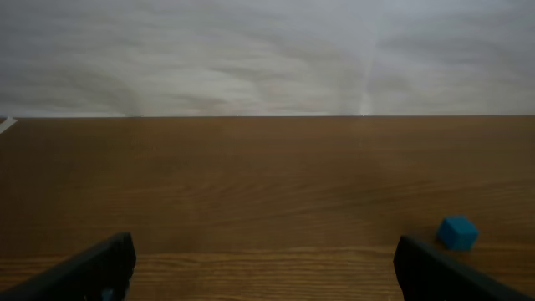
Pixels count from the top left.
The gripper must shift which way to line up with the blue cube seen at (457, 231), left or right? right
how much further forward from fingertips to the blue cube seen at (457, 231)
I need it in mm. 175 mm
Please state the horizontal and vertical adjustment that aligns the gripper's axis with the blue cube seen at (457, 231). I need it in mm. right by 211 mm, down by 143 mm
